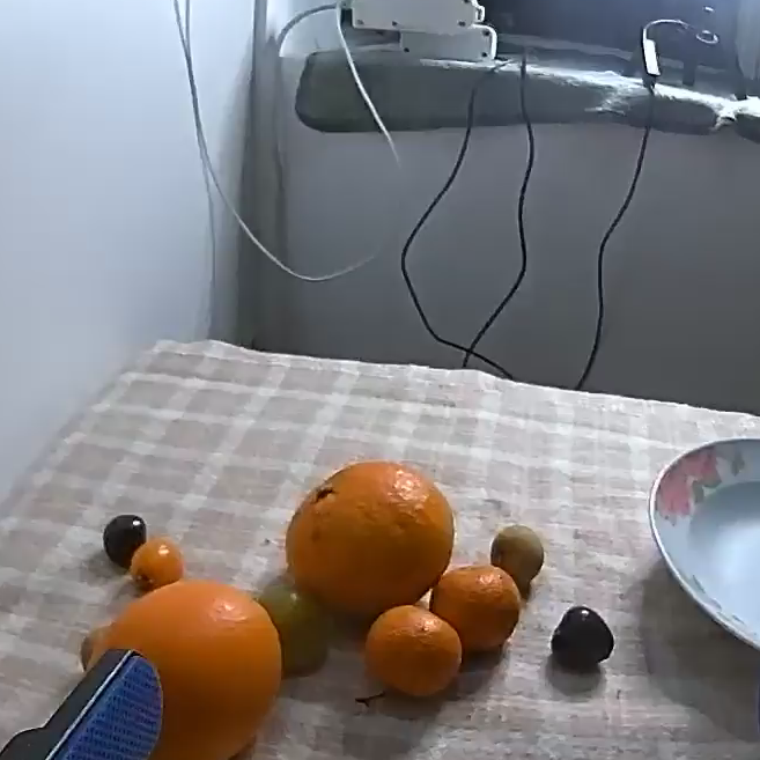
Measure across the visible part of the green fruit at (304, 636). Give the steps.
Actual size ≈ 3.7 cm
Edge pixels: (286, 582), (315, 668)
Size in pixels = sqrt((315 - 286)^2 + (668 - 582)^2) = 91 px
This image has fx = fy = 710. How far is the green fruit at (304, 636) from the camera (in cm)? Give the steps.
Distance from the camera = focal length * actual size / size in pixels = 710 * 3.7 / 91 = 28.9 cm
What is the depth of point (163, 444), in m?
0.395
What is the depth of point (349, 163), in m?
0.669
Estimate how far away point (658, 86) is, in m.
0.624
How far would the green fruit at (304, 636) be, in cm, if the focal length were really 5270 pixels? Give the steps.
Distance from the camera = focal length * actual size / size in pixels = 5270 * 3.7 / 91 = 214.3 cm
